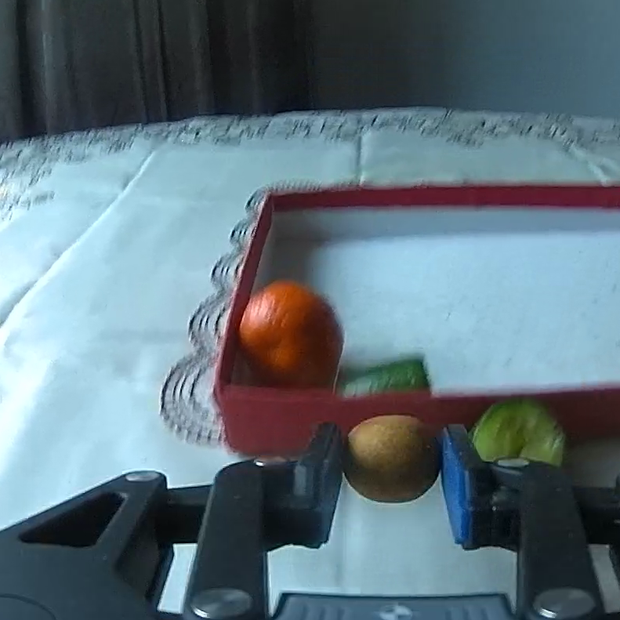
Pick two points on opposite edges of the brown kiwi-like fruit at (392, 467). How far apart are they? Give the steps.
Actual size: about 2.1 cm
Endpoints: (392, 415), (392, 503)
Size in the image = 503 - 415 = 88 px
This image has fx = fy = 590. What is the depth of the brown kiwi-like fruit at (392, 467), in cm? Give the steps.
Depth = focal length * actual size / size in the image = 590 * 2.1 / 88 = 14.1 cm
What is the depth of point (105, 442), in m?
0.21
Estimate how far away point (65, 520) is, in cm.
7.9
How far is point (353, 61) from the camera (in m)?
1.27
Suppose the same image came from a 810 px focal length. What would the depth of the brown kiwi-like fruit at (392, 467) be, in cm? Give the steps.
Depth = focal length * actual size / size in the image = 810 * 2.1 / 88 = 19.3 cm
